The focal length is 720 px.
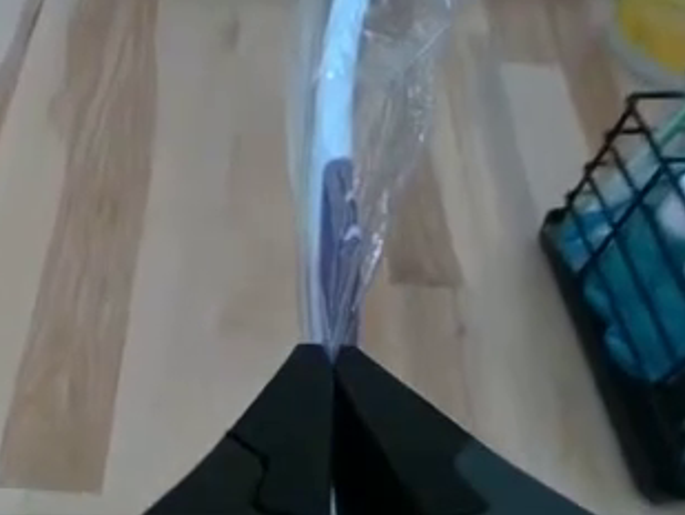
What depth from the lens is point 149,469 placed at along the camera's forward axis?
0.986 ft

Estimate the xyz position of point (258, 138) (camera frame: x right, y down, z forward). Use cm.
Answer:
(-5.1, -7.0, 42.1)

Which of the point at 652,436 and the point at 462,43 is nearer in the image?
the point at 652,436

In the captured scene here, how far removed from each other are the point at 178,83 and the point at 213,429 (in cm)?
22.6

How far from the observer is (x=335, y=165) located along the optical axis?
0.11 meters

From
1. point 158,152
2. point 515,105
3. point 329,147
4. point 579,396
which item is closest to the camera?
point 329,147

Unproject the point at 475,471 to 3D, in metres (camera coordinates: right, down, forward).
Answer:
(0.012, 0.020, 0.069)

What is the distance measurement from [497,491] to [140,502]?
260 mm

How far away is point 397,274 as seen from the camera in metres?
0.38

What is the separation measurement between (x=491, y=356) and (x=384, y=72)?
0.885ft

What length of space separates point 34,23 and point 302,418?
0.45m

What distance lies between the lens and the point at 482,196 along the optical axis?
1.389ft

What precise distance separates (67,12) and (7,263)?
0.664 feet

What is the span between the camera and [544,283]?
0.39 meters

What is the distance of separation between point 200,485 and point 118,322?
0.29 metres

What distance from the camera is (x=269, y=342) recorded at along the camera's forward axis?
0.35m

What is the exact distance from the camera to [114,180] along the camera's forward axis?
15.19 inches

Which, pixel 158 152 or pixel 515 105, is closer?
pixel 158 152

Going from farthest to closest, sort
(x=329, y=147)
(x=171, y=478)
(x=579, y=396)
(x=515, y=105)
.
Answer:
(x=515, y=105)
(x=579, y=396)
(x=171, y=478)
(x=329, y=147)

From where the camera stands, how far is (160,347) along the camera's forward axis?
1.096 ft

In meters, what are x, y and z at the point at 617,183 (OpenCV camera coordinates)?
(0.127, -0.035, 0.351)

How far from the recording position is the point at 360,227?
0.363 feet

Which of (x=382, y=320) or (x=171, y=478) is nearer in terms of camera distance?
(x=171, y=478)
